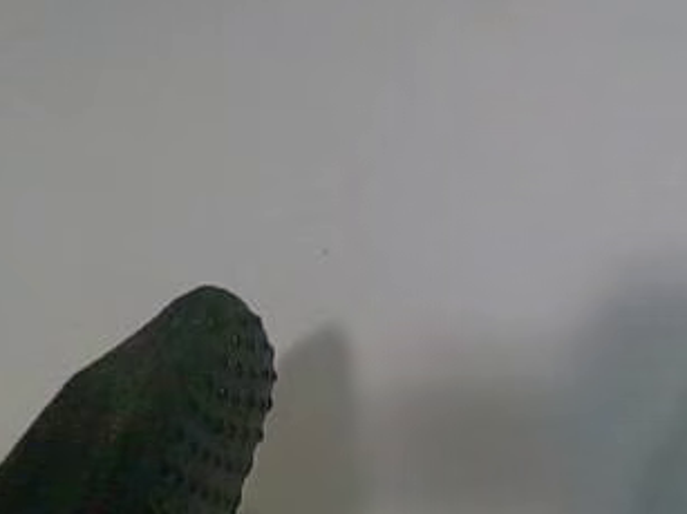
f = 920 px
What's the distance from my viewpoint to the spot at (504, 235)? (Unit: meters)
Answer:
Roughly 0.129 meters from the viewpoint.
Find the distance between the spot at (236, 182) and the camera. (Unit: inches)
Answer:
It's roughly 6.3 inches from the lens.
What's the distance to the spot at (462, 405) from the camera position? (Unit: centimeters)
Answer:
Depth: 11.3 centimeters.
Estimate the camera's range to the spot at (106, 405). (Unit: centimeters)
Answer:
The depth is 7.5 centimeters.
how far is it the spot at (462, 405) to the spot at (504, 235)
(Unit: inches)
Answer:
Estimated: 1.1 inches.
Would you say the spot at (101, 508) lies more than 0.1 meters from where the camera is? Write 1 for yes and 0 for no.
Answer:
0
